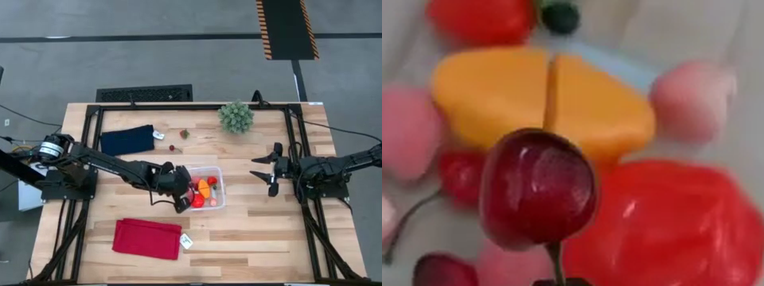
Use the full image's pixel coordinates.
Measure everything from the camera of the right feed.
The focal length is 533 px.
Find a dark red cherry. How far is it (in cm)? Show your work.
Pixel: (538, 191)
Endpoints: (536, 245), (542, 129)
Span in pixels = √((542 - 536)² + (245 - 129)²) = 116 px
Real span ≈ 2.2 cm
Distance from the camera = focal length · real span / span in pixels = 533 · 2.2 / 116 = 10.1 cm
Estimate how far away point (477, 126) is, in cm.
16.8
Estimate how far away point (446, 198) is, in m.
0.195
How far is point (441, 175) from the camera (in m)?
0.181
